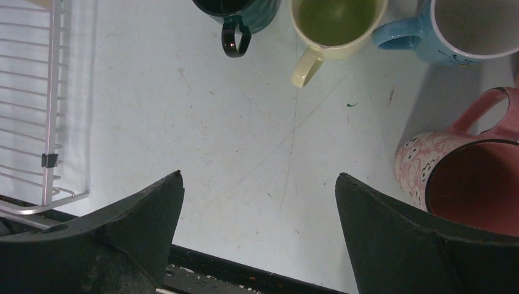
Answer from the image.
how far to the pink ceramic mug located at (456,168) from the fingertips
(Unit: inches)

~10.4 in

